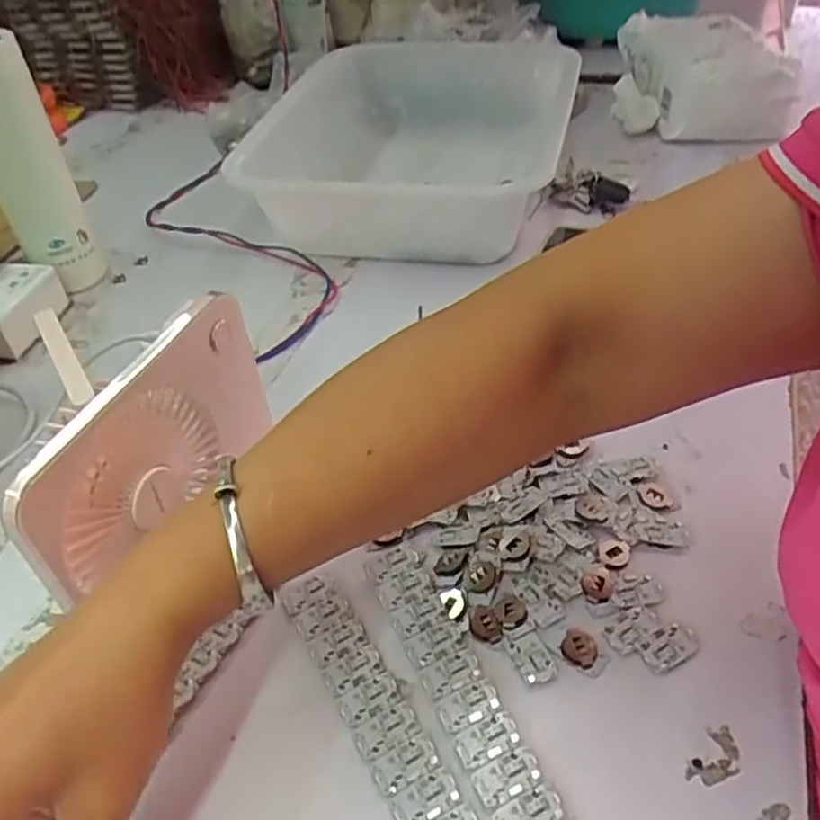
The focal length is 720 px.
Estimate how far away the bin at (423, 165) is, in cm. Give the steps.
Edges: (226, 158), (554, 176)
Real size ≈ 33.7 cm
Apparent size = sqrt((554 - 226)^2 + (176 - 158)^2) = 328 px
Distance from the camera = focal length * real size / apparent size = 720 * 33.7 / 328 = 74.0 cm
